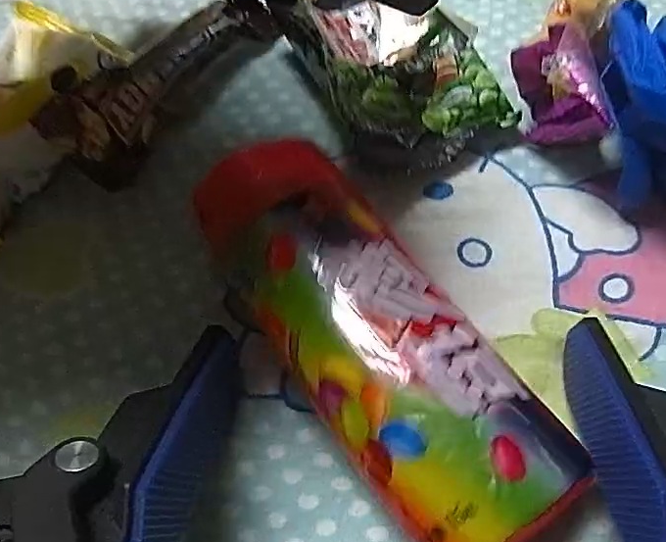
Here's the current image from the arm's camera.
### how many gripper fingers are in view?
Two gripper fingers are in view.

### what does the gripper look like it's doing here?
It looks like it's lining up to pick up the colorful candy tube.

### The yellow-and-white bag at (x=22, y=97) vs pixel (x=104, y=466), which is nearer the lens?
Pixel (x=104, y=466).

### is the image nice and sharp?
No, it's rather soft and blurry.

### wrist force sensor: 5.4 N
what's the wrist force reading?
5.4 N

### Which sits in front relative to the camera, the brown bar wrapper at (x=139, y=86) or pixel (x=437, y=511)?
Pixel (x=437, y=511).

### Which is further off, the red-capped candy tube at (x=394, y=363) or pixel (x=612, y=140)?
Pixel (x=612, y=140).

### Find the distance between pixel (x=500, y=415) and the camera. I need it in inches.
3.6 in.

